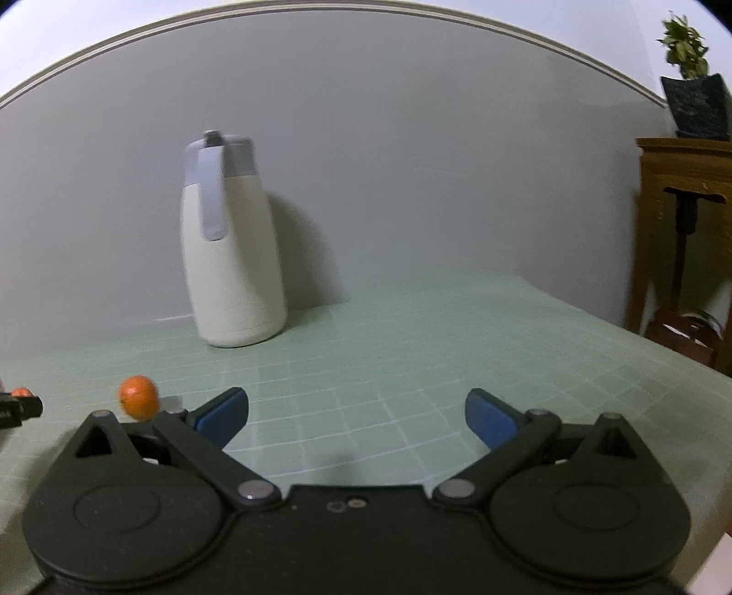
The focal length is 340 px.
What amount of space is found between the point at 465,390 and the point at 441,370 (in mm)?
42

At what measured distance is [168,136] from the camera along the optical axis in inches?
16.89

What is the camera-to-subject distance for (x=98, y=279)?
46.3cm

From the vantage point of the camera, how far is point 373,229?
54.3cm

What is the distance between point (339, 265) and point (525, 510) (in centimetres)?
51.8

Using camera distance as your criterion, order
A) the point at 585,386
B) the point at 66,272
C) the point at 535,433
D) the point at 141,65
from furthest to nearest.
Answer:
the point at 66,272
the point at 141,65
the point at 585,386
the point at 535,433

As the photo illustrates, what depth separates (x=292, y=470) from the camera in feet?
0.70

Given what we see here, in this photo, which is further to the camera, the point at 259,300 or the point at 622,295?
the point at 622,295

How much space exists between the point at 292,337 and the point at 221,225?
174 millimetres

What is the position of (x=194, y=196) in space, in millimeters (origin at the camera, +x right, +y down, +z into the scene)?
(-195, -138, 358)

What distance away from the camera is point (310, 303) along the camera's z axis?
55.8cm

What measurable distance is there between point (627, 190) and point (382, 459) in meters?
0.91

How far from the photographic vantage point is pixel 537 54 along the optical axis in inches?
19.63

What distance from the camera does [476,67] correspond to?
490mm

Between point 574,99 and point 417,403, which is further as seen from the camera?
point 574,99

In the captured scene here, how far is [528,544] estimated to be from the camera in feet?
0.13

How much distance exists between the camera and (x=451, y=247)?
1.909 ft

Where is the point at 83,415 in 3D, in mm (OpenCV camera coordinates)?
(-294, 111, 263)

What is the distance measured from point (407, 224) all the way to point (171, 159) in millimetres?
405

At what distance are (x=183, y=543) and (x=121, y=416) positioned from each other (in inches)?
12.54

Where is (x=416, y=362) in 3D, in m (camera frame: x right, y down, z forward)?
(0.061, 0.053, 0.350)

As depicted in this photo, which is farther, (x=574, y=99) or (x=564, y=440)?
(x=574, y=99)

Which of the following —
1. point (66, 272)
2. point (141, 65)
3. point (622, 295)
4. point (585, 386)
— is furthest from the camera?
point (622, 295)
